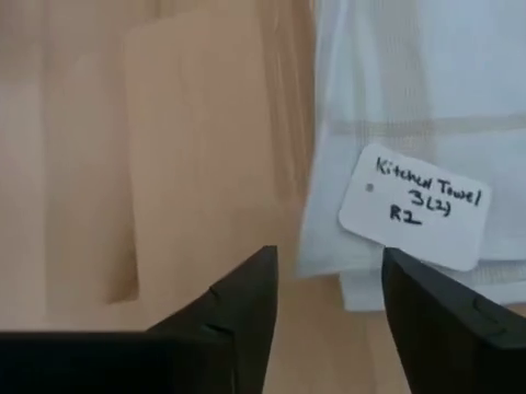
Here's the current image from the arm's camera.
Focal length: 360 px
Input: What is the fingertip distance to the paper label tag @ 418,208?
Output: Approximately 4.2 centimetres
